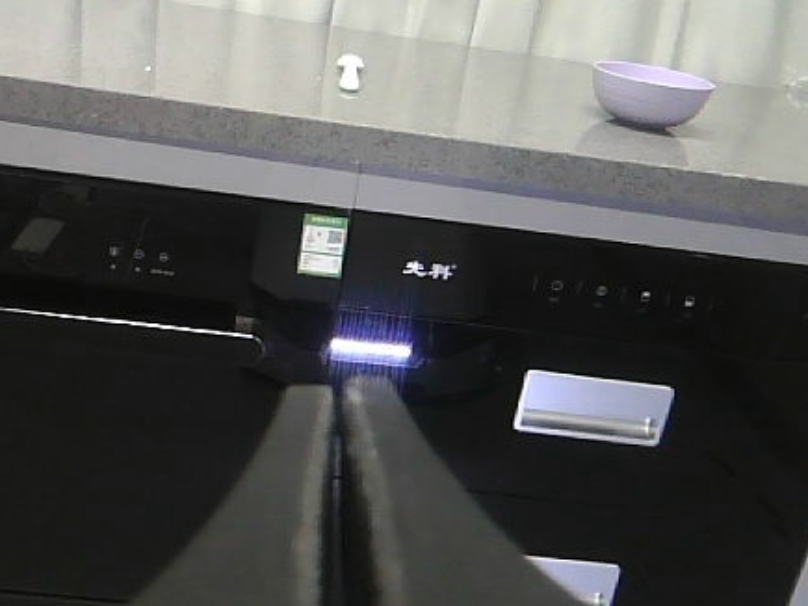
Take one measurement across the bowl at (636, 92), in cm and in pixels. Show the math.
Actual span ≈ 11.5 cm
Opposite edges: (593, 82), (701, 109)
Span in the image = sqrt((701 - 593)^2 + (109 - 82)^2) = 111 px
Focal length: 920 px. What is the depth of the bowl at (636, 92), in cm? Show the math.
Depth = focal length * actual span / span in the image = 920 * 11.5 / 111 = 95.3 cm
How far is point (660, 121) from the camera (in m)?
0.995
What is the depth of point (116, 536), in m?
1.027
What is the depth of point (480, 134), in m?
0.901
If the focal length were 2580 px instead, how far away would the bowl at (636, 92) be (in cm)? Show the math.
Depth = focal length * actual span / span in the image = 2580 * 11.5 / 111 = 267.3 cm
